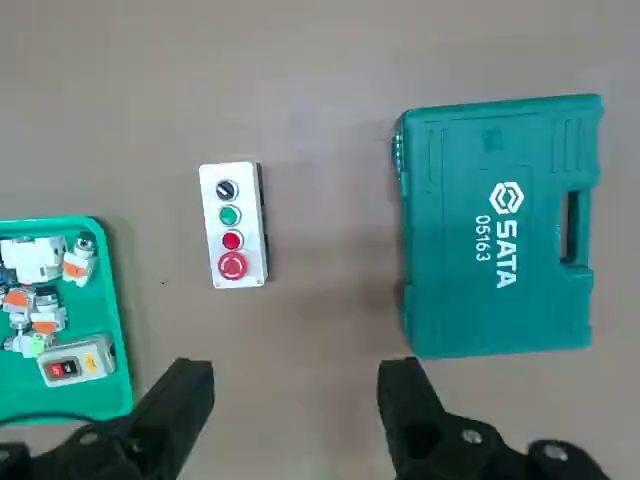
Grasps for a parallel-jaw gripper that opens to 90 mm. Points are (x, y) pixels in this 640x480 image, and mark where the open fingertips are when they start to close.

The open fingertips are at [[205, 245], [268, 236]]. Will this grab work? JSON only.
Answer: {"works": true}

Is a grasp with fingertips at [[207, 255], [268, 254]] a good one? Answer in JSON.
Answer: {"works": true}

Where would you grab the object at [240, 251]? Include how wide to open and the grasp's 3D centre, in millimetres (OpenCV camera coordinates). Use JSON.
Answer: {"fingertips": [[205, 237], [267, 224]], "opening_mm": 89, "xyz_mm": [-120, -18, 535]}

